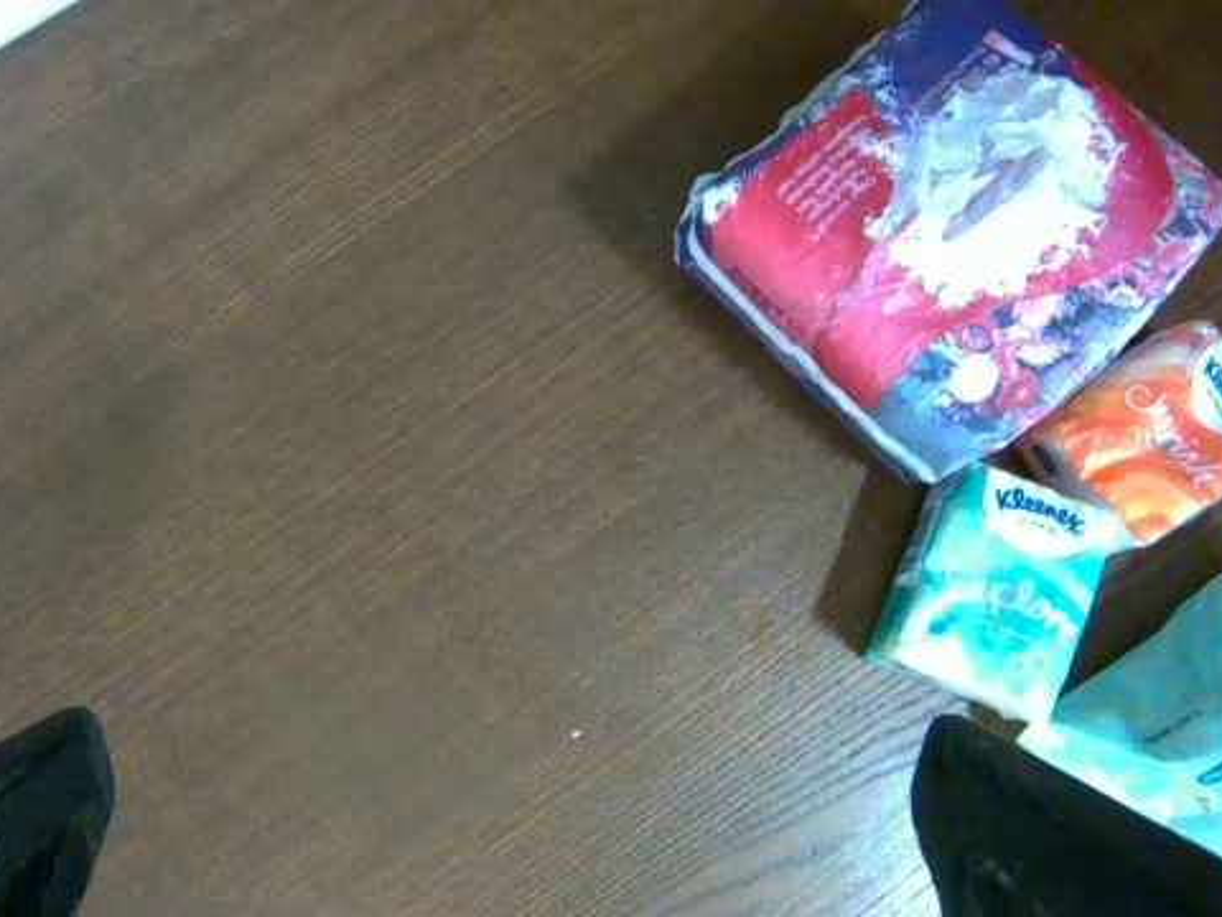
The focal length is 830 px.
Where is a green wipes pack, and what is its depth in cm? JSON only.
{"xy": [986, 610], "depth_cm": 26.3}
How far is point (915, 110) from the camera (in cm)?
25.8
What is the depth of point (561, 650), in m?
0.288
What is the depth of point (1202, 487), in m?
0.275
